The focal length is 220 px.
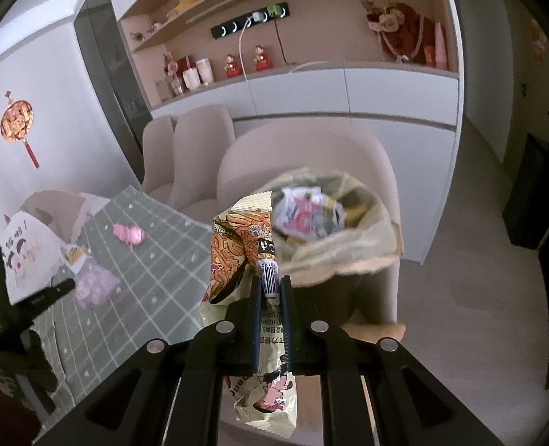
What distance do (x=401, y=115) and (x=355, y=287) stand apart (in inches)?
25.63

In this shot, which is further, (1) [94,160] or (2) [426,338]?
(1) [94,160]

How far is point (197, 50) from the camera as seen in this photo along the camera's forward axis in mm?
1050

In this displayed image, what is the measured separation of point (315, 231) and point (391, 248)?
0.114 meters

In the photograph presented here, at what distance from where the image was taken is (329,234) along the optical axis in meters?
0.316

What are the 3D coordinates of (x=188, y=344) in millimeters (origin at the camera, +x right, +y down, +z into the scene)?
(-31, 44, 69)

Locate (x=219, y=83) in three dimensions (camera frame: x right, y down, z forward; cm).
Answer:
(-26.0, -67.7, 92.0)

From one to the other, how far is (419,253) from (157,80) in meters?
1.940

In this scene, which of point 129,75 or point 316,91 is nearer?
point 316,91

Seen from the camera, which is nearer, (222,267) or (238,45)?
(222,267)

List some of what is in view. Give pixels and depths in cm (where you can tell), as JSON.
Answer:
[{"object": "beige chair", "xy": [305, 154], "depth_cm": 42.1}, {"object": "white cabinet", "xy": [342, 92], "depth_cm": 69.5}, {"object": "white printed carton", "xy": [25, 252]}, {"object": "translucent yellowish trash bag", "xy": [345, 238], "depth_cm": 26.1}]

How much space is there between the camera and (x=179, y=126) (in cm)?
94.9

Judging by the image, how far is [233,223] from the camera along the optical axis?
0.129 metres

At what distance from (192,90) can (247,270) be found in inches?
52.88

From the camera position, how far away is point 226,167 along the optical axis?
18.33 inches

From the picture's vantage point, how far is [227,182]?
18.62 inches

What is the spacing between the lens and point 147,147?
4.159ft

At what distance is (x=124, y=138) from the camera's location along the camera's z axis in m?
1.588
